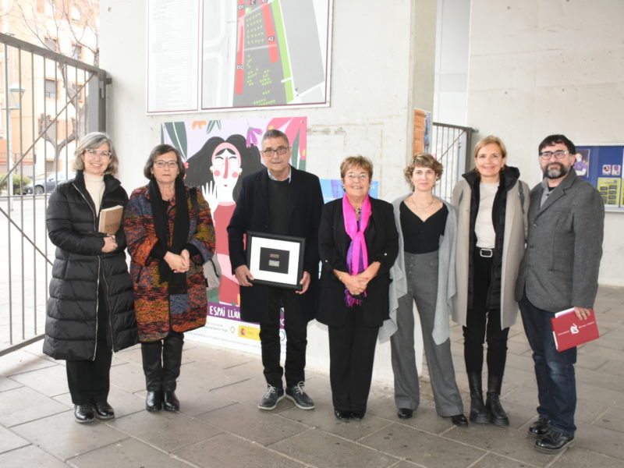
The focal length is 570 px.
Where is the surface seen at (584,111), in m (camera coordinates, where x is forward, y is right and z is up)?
(9.09, 4.32, 1.94)

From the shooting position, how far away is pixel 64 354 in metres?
3.59

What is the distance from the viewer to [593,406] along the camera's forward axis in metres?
4.20

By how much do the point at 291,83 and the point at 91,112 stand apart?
7.76 ft

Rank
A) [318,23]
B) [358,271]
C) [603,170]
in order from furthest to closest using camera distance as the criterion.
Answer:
[603,170] → [318,23] → [358,271]

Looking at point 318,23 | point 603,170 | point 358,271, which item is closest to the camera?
point 358,271

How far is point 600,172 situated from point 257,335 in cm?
660

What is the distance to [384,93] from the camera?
4.45 m

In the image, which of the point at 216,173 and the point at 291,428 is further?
the point at 216,173

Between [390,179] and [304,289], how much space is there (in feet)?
3.88

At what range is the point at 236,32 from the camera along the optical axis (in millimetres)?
5109

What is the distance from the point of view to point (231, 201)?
5.31 meters

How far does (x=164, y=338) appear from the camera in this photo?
380 cm

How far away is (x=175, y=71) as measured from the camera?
553 centimetres

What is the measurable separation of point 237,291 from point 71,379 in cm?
187

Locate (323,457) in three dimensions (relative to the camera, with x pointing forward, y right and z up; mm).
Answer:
(3293, 65, -1284)

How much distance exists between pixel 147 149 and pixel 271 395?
9.87ft

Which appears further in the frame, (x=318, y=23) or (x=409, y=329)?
(x=318, y=23)

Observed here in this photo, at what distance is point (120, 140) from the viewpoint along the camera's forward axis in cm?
596

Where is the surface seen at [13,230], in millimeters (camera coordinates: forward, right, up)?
(15258, -7942, 93)

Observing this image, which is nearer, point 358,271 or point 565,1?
point 358,271

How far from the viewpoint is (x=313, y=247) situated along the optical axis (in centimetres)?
396

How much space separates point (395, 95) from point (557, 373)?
228cm
